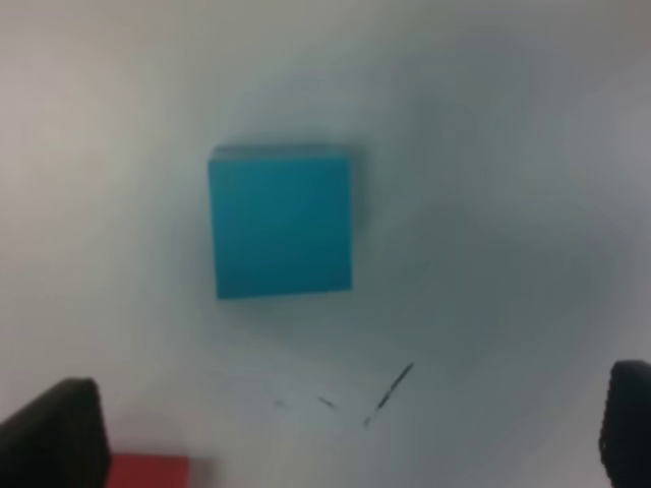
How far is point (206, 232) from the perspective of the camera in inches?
8.30

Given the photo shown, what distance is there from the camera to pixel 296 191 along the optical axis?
0.564 feet

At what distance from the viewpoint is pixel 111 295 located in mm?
210

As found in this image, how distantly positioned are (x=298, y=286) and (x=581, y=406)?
14.2 cm

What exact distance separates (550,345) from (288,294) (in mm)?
119

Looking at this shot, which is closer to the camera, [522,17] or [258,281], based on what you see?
[258,281]

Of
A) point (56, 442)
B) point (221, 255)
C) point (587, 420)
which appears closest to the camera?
point (56, 442)

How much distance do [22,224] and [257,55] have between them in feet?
0.305

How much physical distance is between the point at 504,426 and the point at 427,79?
138mm

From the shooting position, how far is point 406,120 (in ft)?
0.700

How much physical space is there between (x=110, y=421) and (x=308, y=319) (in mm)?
78

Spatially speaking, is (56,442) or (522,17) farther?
(522,17)

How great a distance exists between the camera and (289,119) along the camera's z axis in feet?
0.679

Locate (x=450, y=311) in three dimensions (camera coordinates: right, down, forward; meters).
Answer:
(0.046, 0.025, 0.232)

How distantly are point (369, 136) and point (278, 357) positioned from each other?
85 mm

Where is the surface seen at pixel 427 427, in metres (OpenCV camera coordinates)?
(0.039, 0.071, 0.242)

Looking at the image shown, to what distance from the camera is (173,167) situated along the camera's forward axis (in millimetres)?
204

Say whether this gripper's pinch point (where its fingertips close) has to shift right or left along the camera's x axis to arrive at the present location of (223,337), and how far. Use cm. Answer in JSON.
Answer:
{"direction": "left", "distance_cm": 4.0}

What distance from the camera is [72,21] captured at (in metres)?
0.190

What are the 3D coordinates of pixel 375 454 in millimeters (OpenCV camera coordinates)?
(19, 81, 241)

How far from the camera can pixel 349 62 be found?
206 mm

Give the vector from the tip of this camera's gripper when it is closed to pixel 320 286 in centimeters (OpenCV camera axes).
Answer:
(-0.4, -1.8, 6.0)

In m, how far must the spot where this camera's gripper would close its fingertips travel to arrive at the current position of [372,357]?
0.113

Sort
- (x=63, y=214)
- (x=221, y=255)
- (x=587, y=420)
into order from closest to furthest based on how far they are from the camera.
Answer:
(x=221, y=255) < (x=63, y=214) < (x=587, y=420)

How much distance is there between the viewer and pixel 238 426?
0.229m

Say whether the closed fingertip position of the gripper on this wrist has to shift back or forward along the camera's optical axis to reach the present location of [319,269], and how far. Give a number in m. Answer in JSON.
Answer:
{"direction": "forward", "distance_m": 0.058}
